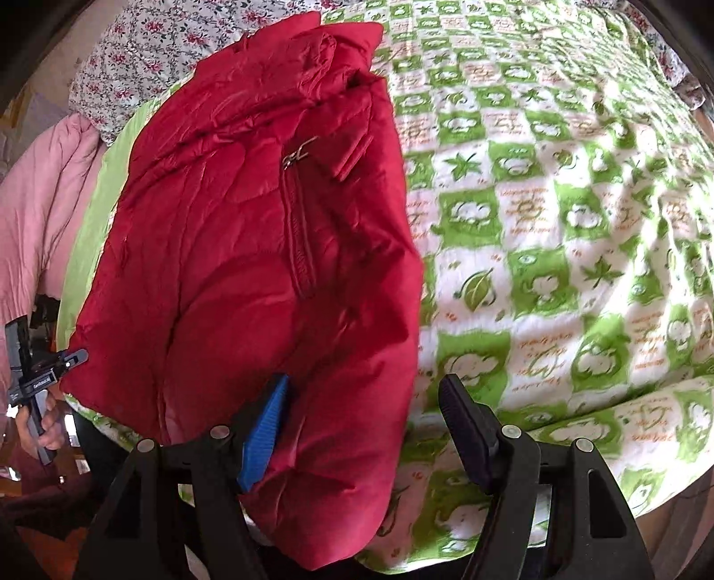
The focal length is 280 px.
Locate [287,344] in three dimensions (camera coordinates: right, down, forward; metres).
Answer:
(-0.039, 0.021, 0.139)

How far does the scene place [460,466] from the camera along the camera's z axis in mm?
91

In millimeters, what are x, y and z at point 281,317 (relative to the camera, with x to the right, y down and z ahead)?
(-45, 7, 146)

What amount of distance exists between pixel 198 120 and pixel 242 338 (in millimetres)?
281

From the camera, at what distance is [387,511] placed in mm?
94

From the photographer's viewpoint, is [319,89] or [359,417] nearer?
[359,417]

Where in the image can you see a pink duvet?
[36,214]

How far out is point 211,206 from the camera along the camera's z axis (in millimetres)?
219

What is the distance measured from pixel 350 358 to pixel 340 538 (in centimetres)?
7.4

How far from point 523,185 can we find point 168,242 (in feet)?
1.058

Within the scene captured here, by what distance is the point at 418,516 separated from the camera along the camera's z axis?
0.084 m

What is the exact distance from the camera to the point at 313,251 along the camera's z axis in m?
0.154

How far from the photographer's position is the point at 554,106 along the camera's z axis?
152mm

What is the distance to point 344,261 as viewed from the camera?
142mm

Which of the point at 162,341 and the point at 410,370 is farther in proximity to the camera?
the point at 162,341

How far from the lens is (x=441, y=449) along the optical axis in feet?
0.348

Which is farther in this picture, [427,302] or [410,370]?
[427,302]

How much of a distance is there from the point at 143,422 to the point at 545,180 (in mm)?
397
